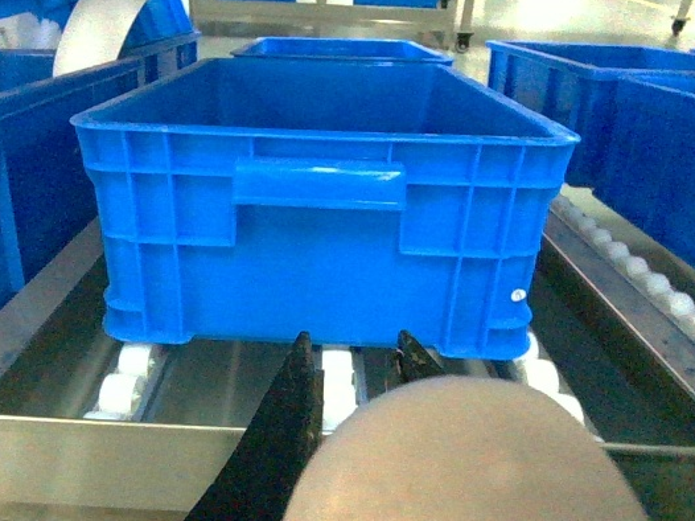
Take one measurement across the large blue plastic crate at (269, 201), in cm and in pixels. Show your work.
Physical span ≈ 28.4 cm
Opposite edges: (97, 193), (544, 215)
Span in pixels = √((544 - 97)² + (215 - 193)²) = 448 px
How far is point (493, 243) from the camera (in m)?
0.342
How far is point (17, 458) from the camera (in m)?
0.306
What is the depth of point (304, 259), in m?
0.352
